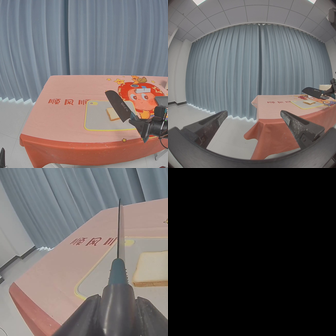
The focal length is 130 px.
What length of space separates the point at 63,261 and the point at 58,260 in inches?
0.82

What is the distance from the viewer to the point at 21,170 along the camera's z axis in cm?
192.9

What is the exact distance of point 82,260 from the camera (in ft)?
1.192

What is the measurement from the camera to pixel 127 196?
106.3cm

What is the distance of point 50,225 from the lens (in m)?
2.312

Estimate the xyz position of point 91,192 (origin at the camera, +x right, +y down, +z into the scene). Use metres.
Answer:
(0.067, -0.635, 1.356)

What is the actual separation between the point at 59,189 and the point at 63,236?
82.4cm

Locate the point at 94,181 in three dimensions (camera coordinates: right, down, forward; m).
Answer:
(0.083, -0.687, 1.207)

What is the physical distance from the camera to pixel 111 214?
580mm

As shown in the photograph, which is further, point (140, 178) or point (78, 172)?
point (78, 172)

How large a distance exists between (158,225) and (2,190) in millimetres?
3584

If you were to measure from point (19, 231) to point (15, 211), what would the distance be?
50.4 cm

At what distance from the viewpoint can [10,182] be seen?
7.945 ft

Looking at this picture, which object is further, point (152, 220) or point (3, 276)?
point (3, 276)

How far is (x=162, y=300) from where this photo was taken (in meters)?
0.161

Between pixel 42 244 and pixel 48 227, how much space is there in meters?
0.752

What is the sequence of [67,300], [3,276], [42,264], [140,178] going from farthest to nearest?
[3,276] > [140,178] > [42,264] > [67,300]

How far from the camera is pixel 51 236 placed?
2.555 metres

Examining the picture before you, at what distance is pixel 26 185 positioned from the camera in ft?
6.769

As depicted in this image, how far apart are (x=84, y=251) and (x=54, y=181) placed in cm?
152.3

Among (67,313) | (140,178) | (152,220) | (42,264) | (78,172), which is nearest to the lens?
(67,313)

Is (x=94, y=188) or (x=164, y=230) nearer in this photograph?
(x=164, y=230)

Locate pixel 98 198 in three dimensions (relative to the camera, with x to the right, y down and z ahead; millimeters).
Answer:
(138, -557, 1319)
